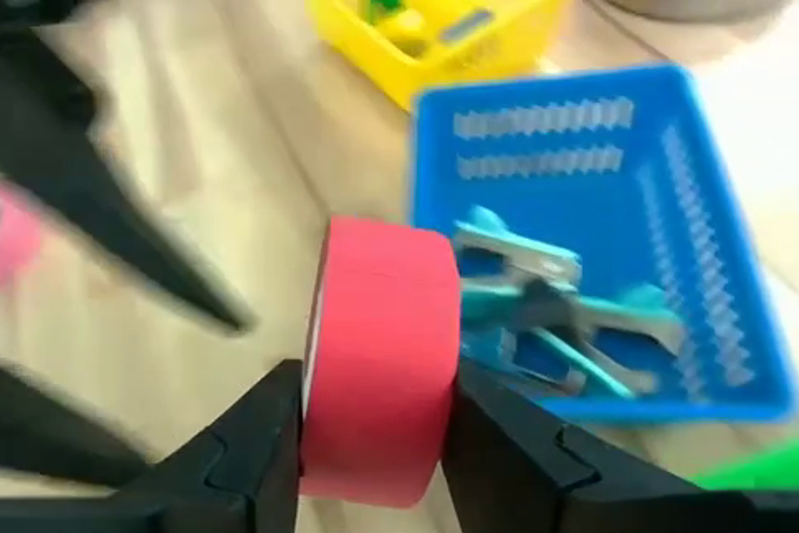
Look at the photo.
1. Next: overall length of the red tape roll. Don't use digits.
Two inches.
